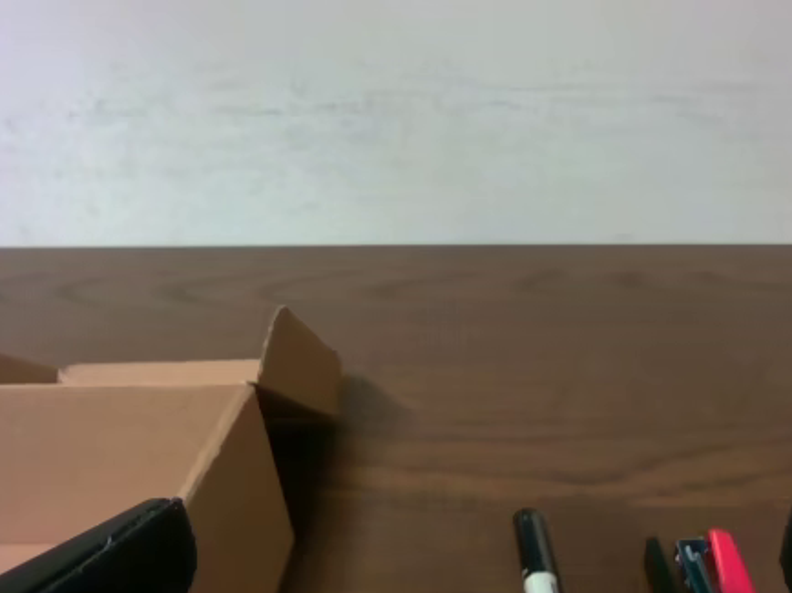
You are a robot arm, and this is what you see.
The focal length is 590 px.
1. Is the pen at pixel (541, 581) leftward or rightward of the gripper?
Pretty sure it's right.
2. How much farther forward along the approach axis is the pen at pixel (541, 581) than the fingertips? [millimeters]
Close to 122 millimeters.
